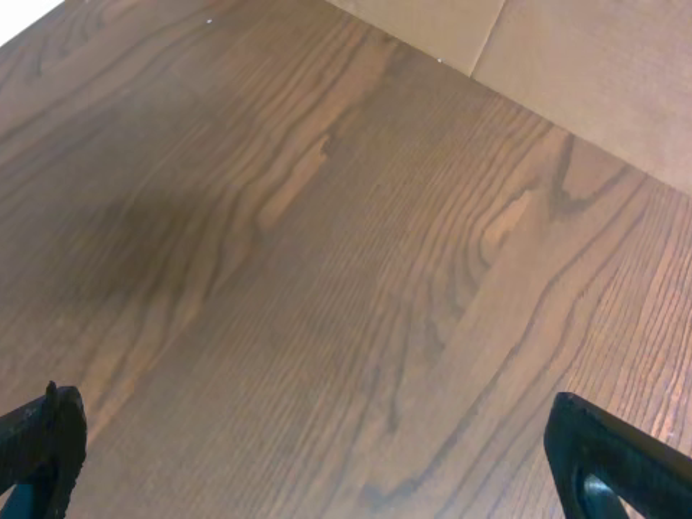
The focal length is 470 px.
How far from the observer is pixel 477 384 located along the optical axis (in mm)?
381

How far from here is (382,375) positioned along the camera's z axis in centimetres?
37.5

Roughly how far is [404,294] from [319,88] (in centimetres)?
23.6

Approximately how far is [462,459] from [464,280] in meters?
0.145

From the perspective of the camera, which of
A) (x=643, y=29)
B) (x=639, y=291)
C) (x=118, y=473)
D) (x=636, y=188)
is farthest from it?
(x=636, y=188)

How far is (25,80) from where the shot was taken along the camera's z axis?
457mm

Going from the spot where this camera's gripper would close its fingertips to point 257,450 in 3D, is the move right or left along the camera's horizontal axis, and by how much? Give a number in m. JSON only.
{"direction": "left", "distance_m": 0.059}

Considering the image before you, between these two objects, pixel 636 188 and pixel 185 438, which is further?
pixel 636 188

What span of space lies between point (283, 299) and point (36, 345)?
0.199 meters

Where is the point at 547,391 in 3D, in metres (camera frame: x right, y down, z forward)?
(0.160, 0.106, 0.384)

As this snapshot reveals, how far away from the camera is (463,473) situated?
0.353 metres

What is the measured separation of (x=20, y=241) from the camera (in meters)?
0.385

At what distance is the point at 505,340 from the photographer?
1.304ft

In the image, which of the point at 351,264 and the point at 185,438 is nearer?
the point at 185,438

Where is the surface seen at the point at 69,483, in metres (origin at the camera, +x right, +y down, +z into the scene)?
(-0.054, 0.044, 0.088)

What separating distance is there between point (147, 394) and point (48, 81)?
0.344 m

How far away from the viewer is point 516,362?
39.1 cm

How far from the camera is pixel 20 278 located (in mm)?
373

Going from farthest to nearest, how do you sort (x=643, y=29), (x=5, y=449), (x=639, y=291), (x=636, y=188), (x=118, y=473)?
(x=636, y=188), (x=639, y=291), (x=643, y=29), (x=118, y=473), (x=5, y=449)

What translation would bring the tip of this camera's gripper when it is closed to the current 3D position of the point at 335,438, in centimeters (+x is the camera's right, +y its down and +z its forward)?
(-0.2, 10.1, 25.8)

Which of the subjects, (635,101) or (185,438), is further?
(635,101)

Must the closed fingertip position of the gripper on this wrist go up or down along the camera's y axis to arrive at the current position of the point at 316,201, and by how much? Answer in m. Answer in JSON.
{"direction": "up", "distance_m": 0.088}

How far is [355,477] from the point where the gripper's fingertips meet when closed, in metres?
0.279

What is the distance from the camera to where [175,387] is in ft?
1.161

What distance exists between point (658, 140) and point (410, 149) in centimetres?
22.6

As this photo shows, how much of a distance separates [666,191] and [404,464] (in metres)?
0.369

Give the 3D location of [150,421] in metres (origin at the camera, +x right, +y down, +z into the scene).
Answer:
(-0.147, 0.122, 0.342)
